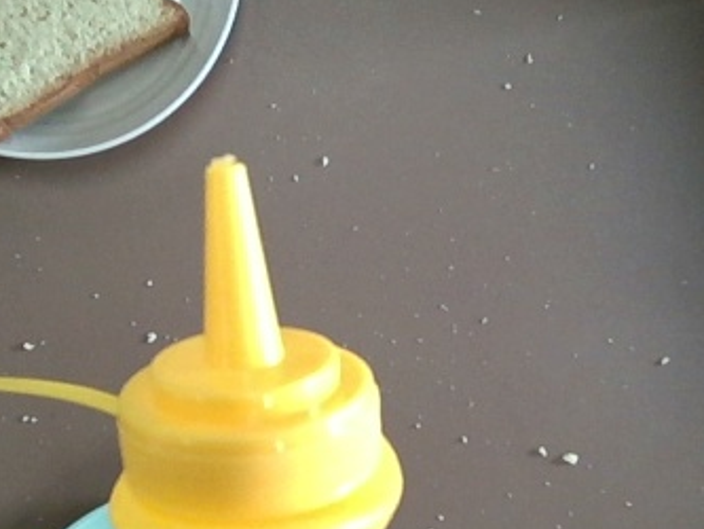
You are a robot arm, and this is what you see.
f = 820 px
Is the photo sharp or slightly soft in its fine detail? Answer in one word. Soft
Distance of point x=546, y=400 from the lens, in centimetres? ~46.0 centimeters
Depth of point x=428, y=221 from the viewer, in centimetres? ~45.1 centimeters
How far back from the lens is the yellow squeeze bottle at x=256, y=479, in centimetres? ~10.7 centimeters
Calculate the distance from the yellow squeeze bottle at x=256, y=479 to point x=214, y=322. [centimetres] ~2.3 centimeters
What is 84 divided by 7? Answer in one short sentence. 84 divided by 7 is 12.
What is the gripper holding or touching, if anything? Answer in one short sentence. No gripper is visible in the photo, so it can't be seen holding or touching anything.
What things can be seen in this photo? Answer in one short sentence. There is a yellow squeeze bottle, a slice of bread on a plate, and scattered crumbs on a brown surface.
